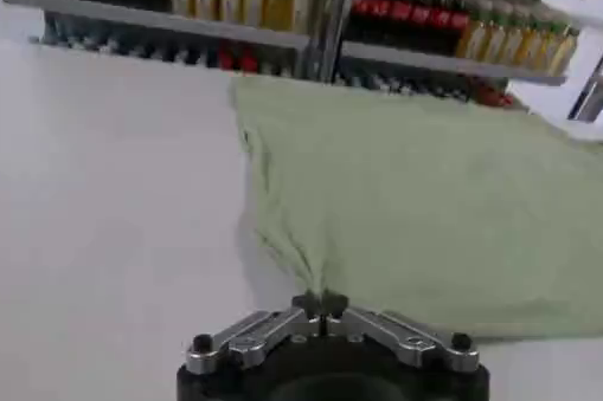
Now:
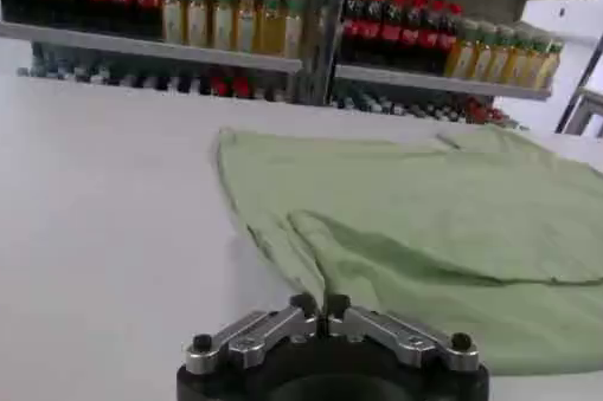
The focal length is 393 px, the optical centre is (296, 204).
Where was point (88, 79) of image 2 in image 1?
[97, 49]
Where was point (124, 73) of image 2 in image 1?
[134, 44]
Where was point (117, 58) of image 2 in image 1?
[127, 29]
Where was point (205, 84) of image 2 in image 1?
[212, 57]
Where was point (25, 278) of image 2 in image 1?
[8, 224]
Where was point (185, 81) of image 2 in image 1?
[193, 53]
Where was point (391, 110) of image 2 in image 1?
[399, 90]
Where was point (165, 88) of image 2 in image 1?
[173, 59]
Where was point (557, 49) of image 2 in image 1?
[575, 32]
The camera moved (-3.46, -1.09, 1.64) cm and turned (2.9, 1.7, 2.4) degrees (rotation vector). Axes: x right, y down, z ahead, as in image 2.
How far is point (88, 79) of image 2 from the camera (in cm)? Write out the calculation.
Same point in image 1: (97, 49)
Lens distortion: small
Without the rotation = (97, 49) rotated by (-2.9, -1.7, -2.4) degrees = (80, 78)
Shift in x = 80 - 88 = -8 px, too small to triangulate
Depth ≈ 119.1 cm
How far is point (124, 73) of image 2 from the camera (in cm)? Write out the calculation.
Same point in image 1: (134, 44)
Lens distortion: small
Without the rotation = (134, 44) rotated by (-2.9, -1.7, -2.4) degrees = (117, 72)
Shift in x = 117 - 124 = -7 px, too small to triangulate
Depth ≈ 133.5 cm
